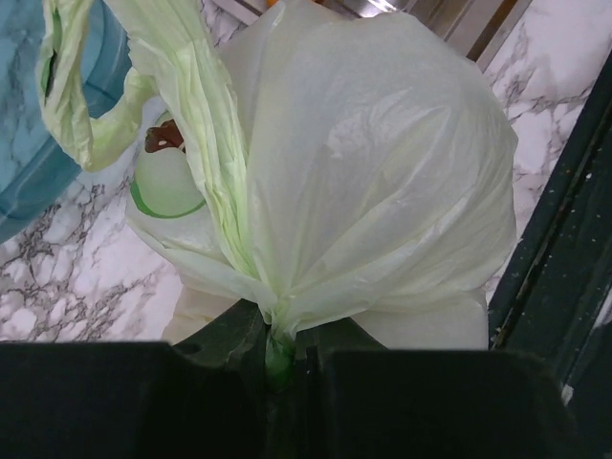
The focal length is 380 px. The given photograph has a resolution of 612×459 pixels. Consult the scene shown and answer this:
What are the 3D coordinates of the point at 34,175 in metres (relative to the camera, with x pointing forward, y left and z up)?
(0.243, 0.179, 0.038)

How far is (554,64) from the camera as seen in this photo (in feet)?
1.099

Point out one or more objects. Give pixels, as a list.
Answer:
- knot [277,345]

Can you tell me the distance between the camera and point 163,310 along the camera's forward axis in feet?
1.064

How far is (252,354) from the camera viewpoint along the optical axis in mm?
71

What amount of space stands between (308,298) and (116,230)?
0.279m

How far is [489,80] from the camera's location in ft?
1.095

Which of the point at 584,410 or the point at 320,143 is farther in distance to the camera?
the point at 584,410

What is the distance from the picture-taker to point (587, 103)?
335 mm

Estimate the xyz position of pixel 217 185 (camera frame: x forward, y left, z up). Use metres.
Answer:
(0.113, 0.028, 0.015)

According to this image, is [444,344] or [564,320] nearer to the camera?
[444,344]

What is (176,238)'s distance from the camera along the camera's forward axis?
121 millimetres

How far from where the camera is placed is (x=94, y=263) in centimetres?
32.5

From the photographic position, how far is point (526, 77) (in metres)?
0.334

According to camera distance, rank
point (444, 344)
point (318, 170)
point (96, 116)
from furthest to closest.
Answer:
point (96, 116), point (444, 344), point (318, 170)

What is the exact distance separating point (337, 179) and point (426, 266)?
4.1 centimetres

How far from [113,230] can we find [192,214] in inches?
9.57

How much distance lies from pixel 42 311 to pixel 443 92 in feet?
1.182
